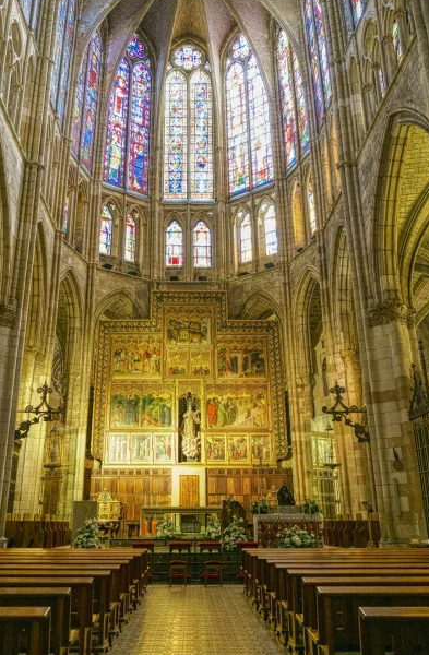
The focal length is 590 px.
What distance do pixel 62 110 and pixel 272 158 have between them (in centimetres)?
1080

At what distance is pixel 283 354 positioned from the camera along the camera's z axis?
1086 inches

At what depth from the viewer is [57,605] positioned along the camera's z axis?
4.66m

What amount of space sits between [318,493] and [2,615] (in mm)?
22299

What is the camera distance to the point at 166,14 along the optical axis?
107ft

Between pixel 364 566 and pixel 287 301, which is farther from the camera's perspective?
pixel 287 301

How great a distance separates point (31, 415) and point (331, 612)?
17.9m

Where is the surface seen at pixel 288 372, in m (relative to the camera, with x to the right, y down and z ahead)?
(3.32, 2.01, 26.85)

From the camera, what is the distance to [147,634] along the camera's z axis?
800cm

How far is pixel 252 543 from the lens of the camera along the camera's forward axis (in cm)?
1738

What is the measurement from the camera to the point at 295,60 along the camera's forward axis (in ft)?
94.1

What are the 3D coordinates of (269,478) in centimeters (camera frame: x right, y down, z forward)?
(232, 645, 2584)

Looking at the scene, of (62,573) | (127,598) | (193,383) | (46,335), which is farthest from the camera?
(193,383)

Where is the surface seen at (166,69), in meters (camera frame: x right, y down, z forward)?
(-2.79, -15.04, 33.50)

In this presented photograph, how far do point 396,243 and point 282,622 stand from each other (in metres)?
12.0

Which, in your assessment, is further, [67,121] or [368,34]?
[67,121]

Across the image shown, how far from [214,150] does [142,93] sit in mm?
5523

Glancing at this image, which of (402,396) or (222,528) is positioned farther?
(222,528)

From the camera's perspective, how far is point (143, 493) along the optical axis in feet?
82.8

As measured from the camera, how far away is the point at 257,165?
31.1 m

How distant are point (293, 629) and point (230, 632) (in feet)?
5.45

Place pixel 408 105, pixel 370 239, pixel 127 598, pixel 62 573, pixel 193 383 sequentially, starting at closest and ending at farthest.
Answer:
pixel 62 573 → pixel 127 598 → pixel 408 105 → pixel 370 239 → pixel 193 383

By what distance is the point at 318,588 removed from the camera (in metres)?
4.84
